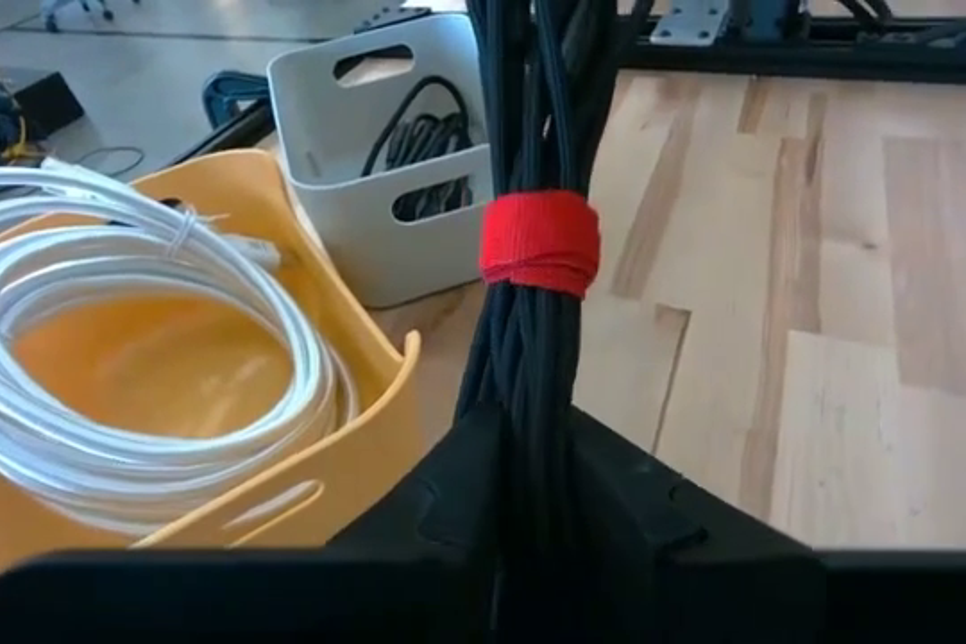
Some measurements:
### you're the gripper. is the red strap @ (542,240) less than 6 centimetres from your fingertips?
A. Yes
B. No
A

